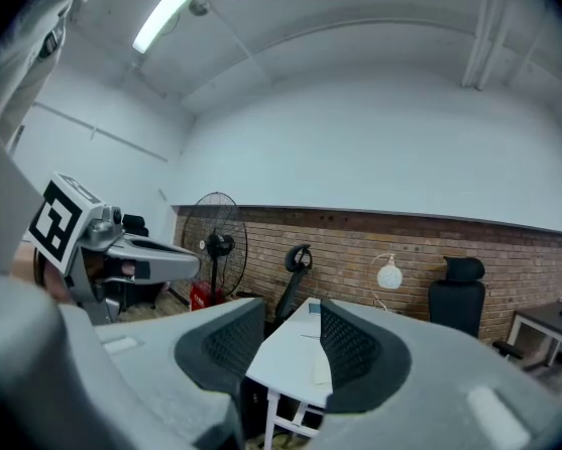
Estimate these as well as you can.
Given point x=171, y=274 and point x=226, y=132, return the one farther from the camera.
Point x=226, y=132 is farther.
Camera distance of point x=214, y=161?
Looks like 176.6 centimetres.
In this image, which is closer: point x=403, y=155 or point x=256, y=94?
The closer one is point x=403, y=155.
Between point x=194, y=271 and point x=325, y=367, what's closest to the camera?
The nearer one is point x=194, y=271.
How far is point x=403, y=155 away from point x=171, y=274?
About 130.9 centimetres, straight-line.
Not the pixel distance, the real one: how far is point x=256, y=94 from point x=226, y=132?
That's roughly 64.9 centimetres.
